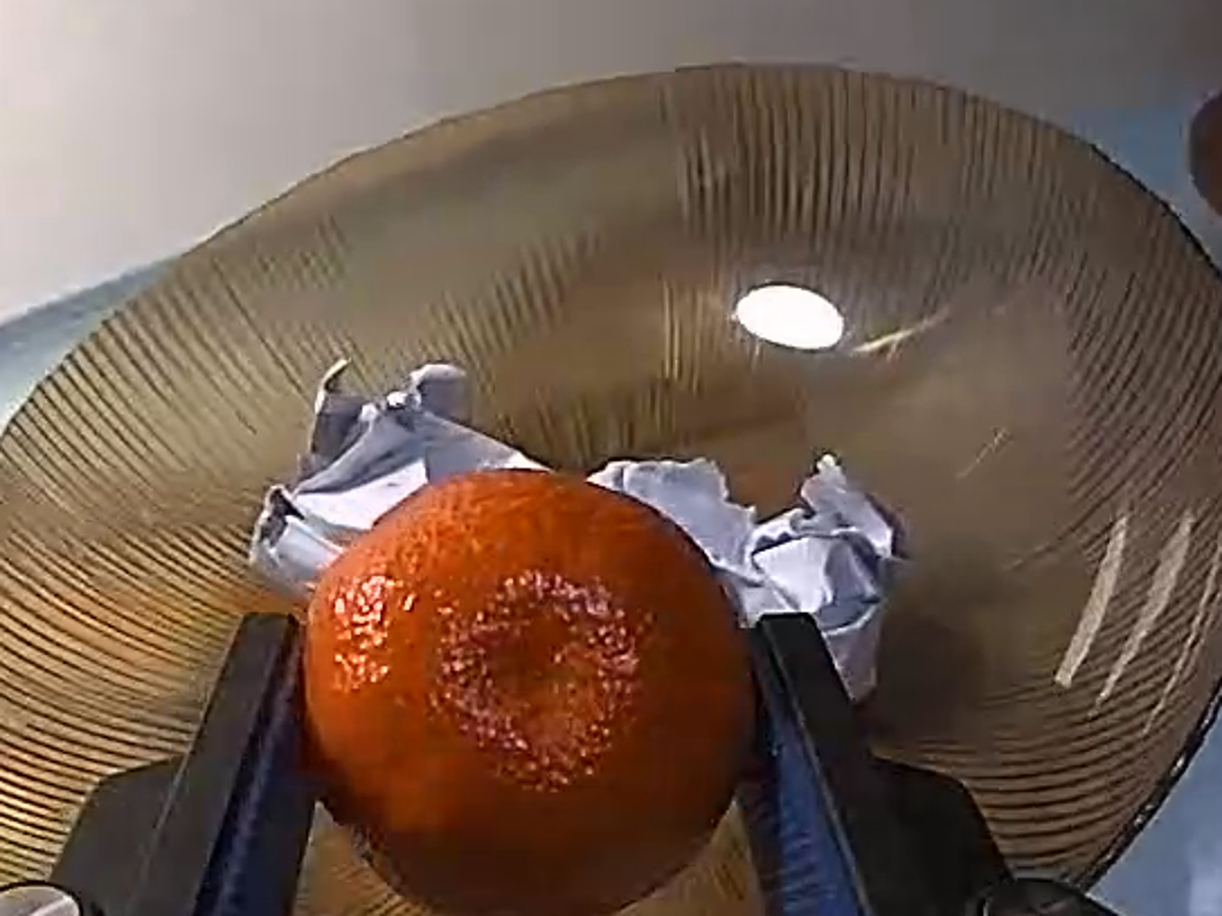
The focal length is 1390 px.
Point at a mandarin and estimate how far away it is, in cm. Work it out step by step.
Pixel: (525, 658)
Edges: (302, 696), (750, 696)
Size in the image = 750 - 302 = 448 px
Actual size: about 3.7 cm
Distance from the camera = focal length * actual size / size in the image = 1390 * 3.7 / 448 = 11.5 cm
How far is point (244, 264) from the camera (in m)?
0.357
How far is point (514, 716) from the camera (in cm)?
10.4
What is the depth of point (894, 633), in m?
0.277
